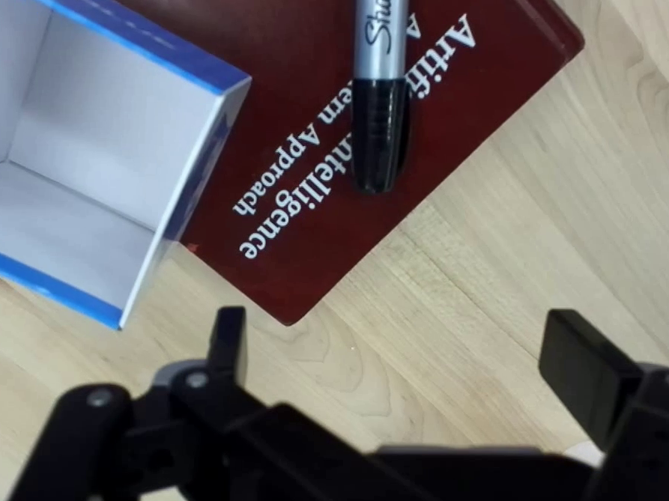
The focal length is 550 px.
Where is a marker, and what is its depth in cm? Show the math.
Location: (380, 98)
Edge pixels: (352, 96), (407, 96)
Size in pixels = 407 - 352 = 55 px
True size: about 2.3 cm
Distance = focal length * true size / size in pixels = 550 * 2.3 / 55 = 23.0 cm
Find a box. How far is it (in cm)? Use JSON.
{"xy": [58, 150], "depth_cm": 25.8}
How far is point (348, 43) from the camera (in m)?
0.241
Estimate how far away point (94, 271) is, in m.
0.212
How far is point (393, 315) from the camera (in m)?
0.331
